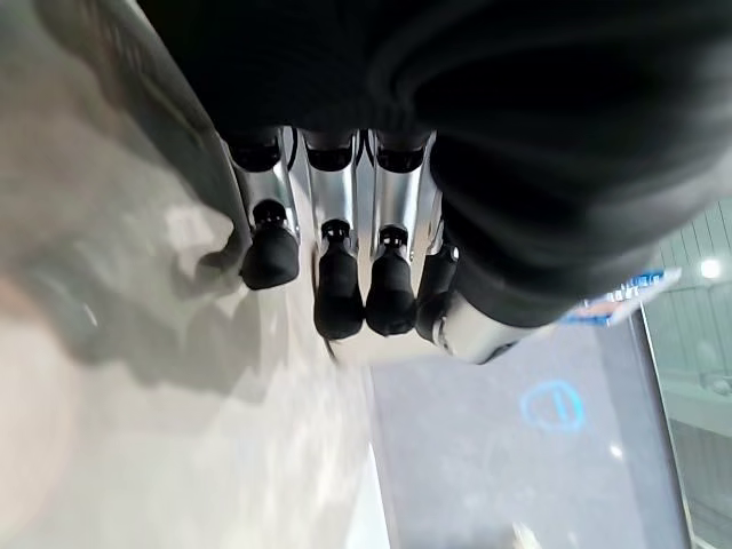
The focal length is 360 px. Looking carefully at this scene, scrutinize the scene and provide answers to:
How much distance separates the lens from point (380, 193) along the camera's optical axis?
5.21 inches

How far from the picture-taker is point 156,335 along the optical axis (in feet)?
0.238

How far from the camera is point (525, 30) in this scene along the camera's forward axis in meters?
0.040

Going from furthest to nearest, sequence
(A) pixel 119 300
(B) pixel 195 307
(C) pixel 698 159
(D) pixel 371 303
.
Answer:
(D) pixel 371 303 → (B) pixel 195 307 → (A) pixel 119 300 → (C) pixel 698 159

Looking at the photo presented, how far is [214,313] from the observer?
98mm

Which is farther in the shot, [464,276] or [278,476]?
[278,476]

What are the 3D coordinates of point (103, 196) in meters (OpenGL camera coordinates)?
(-0.047, 0.017, -0.064)

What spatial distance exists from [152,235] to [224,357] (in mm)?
39

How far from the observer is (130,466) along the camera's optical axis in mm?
61

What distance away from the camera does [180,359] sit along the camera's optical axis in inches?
3.11

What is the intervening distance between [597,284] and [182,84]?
11.0 cm

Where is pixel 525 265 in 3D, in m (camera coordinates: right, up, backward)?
(0.027, 0.005, -0.063)

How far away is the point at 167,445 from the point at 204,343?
0.025 metres

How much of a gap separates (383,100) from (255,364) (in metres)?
0.091

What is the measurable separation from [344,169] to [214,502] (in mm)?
106

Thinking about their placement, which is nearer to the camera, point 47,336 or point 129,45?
point 47,336

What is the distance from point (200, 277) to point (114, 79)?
0.145 feet

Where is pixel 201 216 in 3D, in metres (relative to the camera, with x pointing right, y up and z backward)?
(-0.046, 0.022, -0.099)

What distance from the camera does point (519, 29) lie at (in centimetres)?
4.1

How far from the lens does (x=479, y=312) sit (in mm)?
83

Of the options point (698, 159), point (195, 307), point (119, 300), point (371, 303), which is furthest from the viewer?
point (371, 303)

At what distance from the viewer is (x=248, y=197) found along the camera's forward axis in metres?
0.119

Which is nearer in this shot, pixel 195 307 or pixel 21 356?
pixel 21 356
